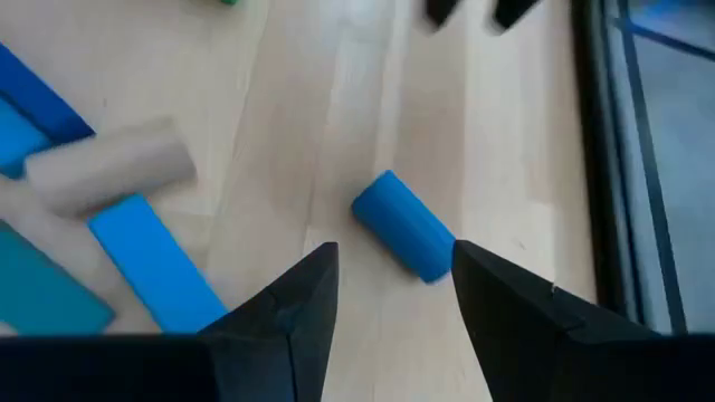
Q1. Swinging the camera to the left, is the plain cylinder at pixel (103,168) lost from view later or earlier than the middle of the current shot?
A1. later

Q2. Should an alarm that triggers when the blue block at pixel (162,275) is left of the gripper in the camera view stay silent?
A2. no

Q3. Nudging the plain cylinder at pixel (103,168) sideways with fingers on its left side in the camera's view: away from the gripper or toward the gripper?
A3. toward the gripper

